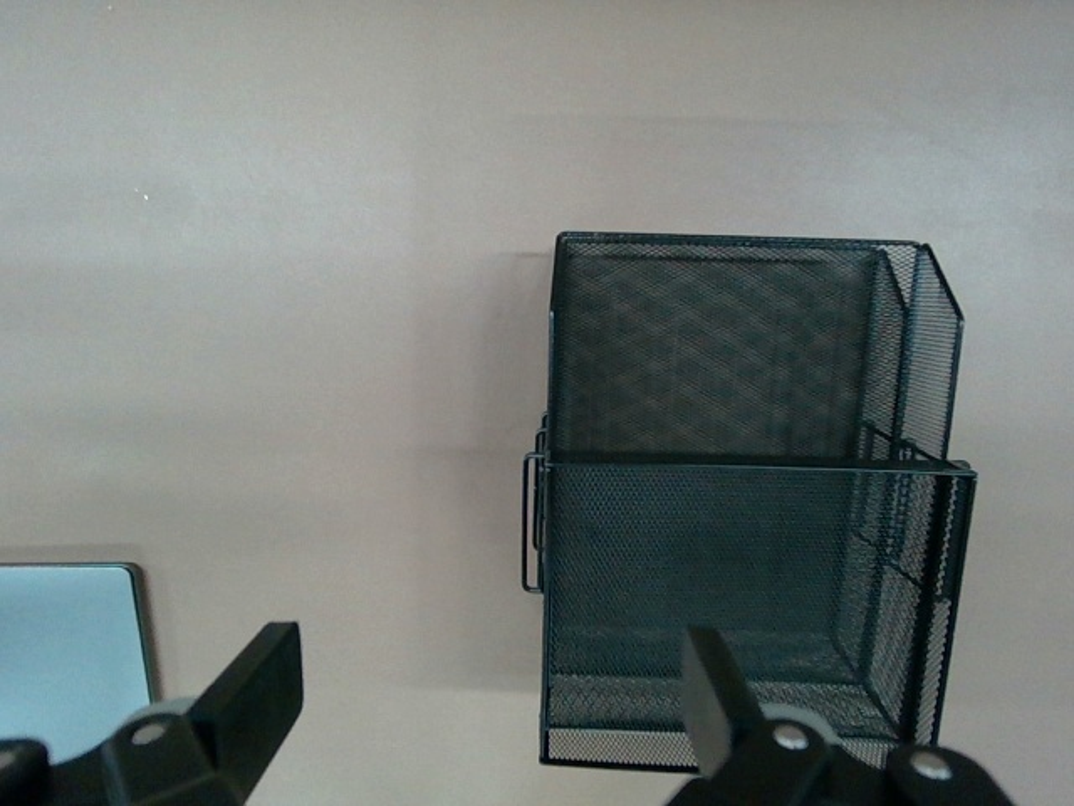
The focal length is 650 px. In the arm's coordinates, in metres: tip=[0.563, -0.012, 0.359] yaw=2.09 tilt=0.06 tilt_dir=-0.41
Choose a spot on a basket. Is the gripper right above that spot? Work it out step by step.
Basket: pixel (707, 486)
Going straight down, the gripper lands at: (543, 412)
Error right in the picture ~ 0.132 m
Error up in the picture ~ -0.061 m
Picture right, in the arm's axes = (cos(yaw), sin(yaw)) = (cos(2.09), sin(2.09)) = (-0.496, 0.868)
Picture up, in the arm's axes = (-sin(yaw), cos(yaw)) = (-0.868, -0.496)
Move = error right * picture right + error up * picture up = 0.132 * (-0.496, 0.868) + (-0.061) * (-0.868, -0.496) = (-0.013, 0.145) m
New position = tip + move = (0.563, -0.012) + (-0.013, 0.145) = (0.550, 0.133) m
Length of the move = sqrt((-0.013)**2 + 0.145**2) = 0.146 m
Lined up (within 0.02 m)? 0.146 >= 0.02, so no
